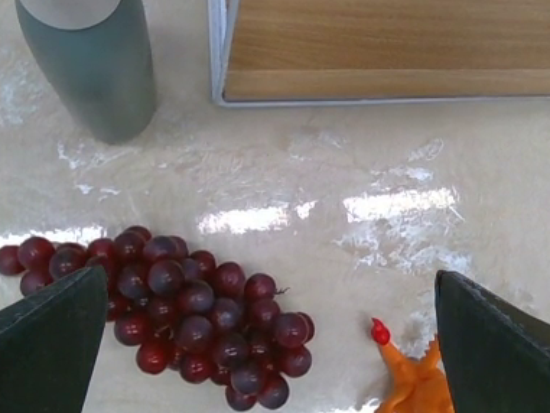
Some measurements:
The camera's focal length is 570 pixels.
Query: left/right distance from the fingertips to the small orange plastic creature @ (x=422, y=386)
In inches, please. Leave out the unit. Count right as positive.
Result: 3
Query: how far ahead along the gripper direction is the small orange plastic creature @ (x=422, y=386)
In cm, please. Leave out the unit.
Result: 7
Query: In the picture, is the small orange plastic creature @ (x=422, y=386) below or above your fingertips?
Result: below
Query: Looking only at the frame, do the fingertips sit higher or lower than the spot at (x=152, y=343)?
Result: higher
